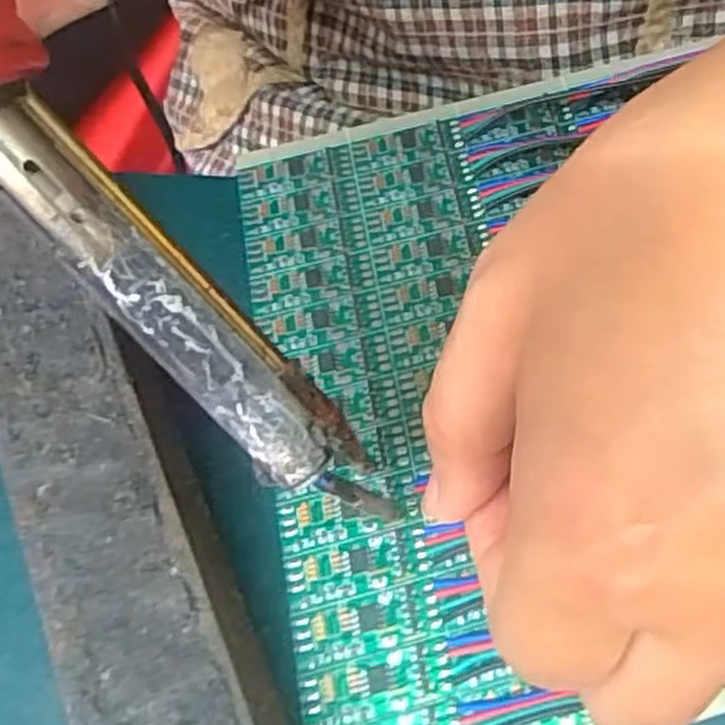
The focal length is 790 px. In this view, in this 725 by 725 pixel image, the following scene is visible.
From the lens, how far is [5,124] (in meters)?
0.140

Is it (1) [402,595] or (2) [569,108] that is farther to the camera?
(2) [569,108]

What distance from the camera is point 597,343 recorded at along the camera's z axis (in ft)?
0.355

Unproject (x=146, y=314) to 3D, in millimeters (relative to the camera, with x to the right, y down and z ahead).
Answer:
(-36, -10, 149)

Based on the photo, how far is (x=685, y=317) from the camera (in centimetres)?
10.1

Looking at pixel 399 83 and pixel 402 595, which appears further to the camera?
pixel 399 83

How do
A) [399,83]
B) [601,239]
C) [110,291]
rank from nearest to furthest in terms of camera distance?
[601,239]
[110,291]
[399,83]

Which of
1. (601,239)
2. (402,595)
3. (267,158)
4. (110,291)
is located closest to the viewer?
(601,239)

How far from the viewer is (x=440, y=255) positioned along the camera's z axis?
8.17 inches

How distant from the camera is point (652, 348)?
0.103 m

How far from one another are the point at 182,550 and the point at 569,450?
99 mm

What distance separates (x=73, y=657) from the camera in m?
0.178

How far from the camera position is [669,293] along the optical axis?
103 millimetres

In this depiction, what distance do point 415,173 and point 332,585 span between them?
10.8 cm

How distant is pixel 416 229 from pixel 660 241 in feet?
0.367

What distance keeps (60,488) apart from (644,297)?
0.136 meters

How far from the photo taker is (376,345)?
0.667 ft

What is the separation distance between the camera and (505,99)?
0.220m

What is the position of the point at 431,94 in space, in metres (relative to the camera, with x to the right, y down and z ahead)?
(0.027, -0.103, 0.289)

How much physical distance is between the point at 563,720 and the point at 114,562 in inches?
3.82

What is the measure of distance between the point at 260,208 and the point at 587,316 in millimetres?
134

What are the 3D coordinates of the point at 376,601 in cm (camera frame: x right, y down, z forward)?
(0.6, 5.0, 18.4)
